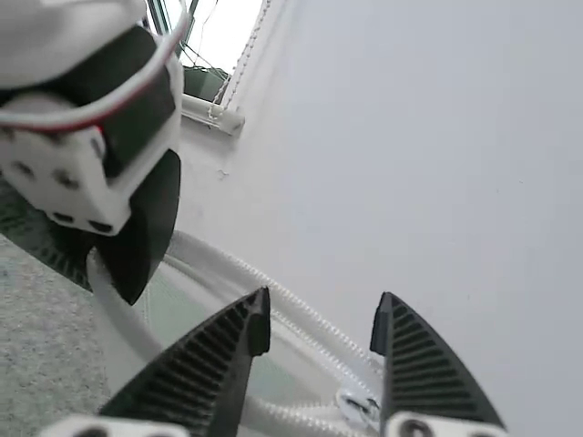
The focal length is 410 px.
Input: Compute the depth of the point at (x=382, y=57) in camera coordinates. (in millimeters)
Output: 476 millimeters
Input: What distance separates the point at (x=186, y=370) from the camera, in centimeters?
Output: 9.0 centimeters
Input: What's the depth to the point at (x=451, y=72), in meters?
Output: 0.437 meters
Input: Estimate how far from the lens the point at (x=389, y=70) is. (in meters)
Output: 0.466 meters
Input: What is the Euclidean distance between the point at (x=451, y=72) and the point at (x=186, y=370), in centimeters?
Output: 43.6 centimeters
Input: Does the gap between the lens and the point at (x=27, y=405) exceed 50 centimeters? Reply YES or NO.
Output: YES
